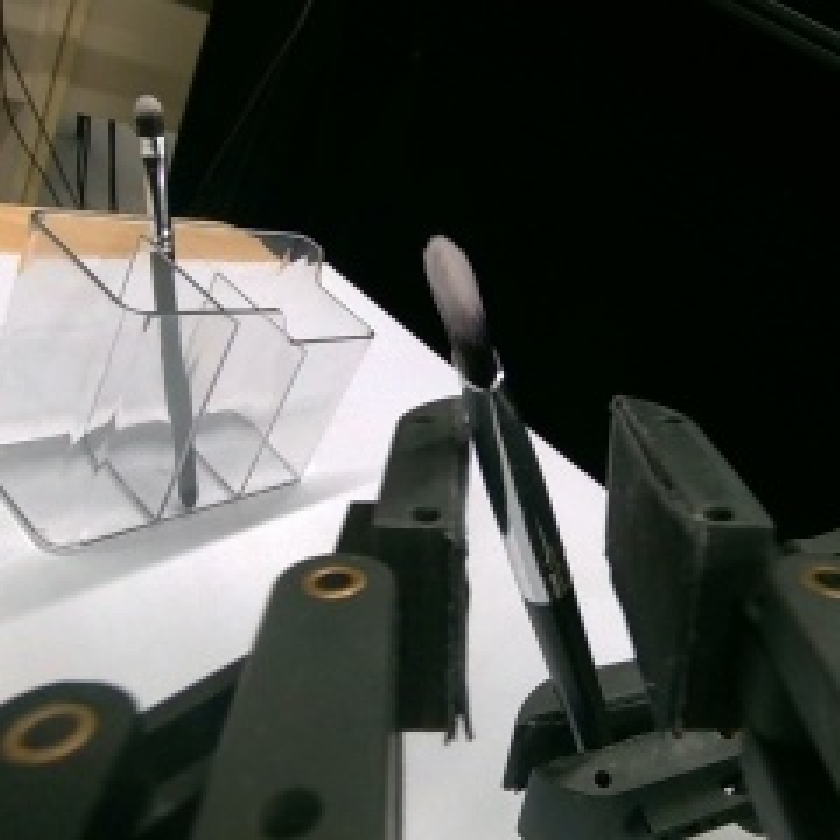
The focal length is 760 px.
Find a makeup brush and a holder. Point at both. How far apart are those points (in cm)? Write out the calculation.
Makeup brush: pixel (540, 568), depth ≈ 10.5 cm
Holder: pixel (169, 383), depth ≈ 25.1 cm
Gap in the image plane ≈ 11.3 cm
Depth gap = 25.1 - 10.5 = 14.6 cm
Total distance = √(gap in the image plane² + depth gap²) = √(11.3² + 14.6²) = 18.5 cm
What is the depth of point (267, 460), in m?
0.33
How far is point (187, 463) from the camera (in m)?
0.29
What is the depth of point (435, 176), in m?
1.20
